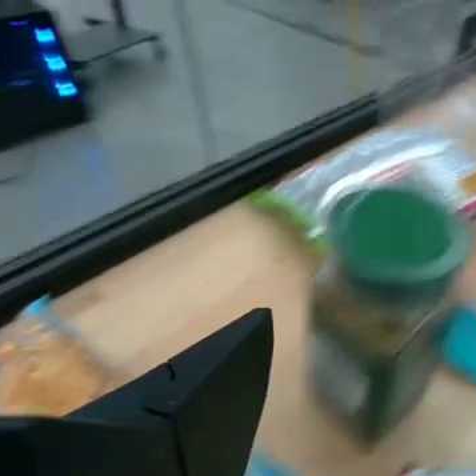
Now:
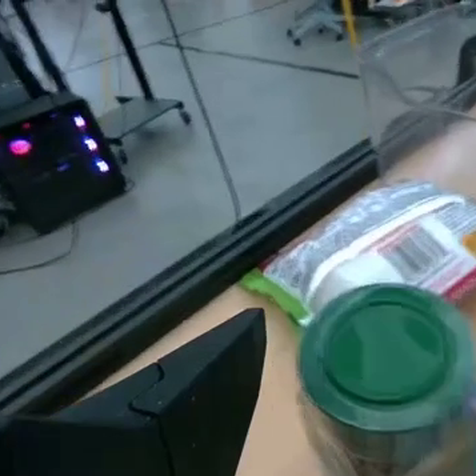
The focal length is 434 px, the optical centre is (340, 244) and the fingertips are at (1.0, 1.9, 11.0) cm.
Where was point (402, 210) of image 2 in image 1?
[405, 150]
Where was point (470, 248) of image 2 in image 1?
[463, 189]
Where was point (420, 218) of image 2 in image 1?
[422, 158]
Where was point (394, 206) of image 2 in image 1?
[397, 146]
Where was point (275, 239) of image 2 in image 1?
[279, 165]
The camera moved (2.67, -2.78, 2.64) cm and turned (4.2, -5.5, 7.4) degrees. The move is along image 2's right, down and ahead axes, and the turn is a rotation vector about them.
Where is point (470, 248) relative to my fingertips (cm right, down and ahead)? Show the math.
Same point in image 1: (463, 189)
Lens distortion: small
Without the rotation = (463, 189) rotated by (-4.2, 5.5, -7.4) degrees = (502, 201)
Shift in y = 201 - 248 = -47 px
Pixels from centre = 201 - 244 = -43 px
Depth = (focal length * move down - pixels from centre * move ahead) / shift = (434 * (-2.78) - (-43) * 2.64) / (-47) = (-1206.52 - (-113.52)) / (-47) = -1093 / (-47) = 23.3 cm
Right of the camera = (x - centre x) * depth / focal length = (470 - 340) * 23.3 / 434 = 7.0 cm
Down from the camera = (y - centre y) * depth / focal length = (248 - 244) * 23.3 / 434 = 0.2 cm
From the fingertips = (right, down, depth) - fingertips = (7.0, 0.2, 23.3) - (1.0, 1.9, 11.0) = (6.0, -1.7, 12.3) cm
Would the fingertips close on that exact spot? no
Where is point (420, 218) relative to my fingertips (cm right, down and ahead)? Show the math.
Same point in image 1: (422, 158)
Lens distortion: small
Without the rotation = (422, 158) rotated by (-4.2, 5.5, -7.4) degrees = (455, 176)
Shift in y = 176 - 218 = -42 px
Pixels from centre = 176 - 244 = -68 px
Depth = (focal length * move down - pixels from centre * move ahead) / shift = (434 * (-2.78) - (-68) * 2.64) / (-42) = (-1206.52 - (-179.52)) / (-42) = -1027 / (-42) = 24.5 cm
Right of the camera = (x - centre x) * depth / focal length = (420 - 340) * 24.5 / 434 = 4.5 cm
Down from the camera = (y - centre y) * depth / focal length = (218 - 244) * 24.5 / 434 = -1.5 cm
From the fingertips = (right, down, depth) - fingertips = (4.5, -1.5, 24.5) - (1.0, 1.9, 11.0) = (3.5, -3.4, 13.5) cm
Would the fingertips close on that exact spot? no
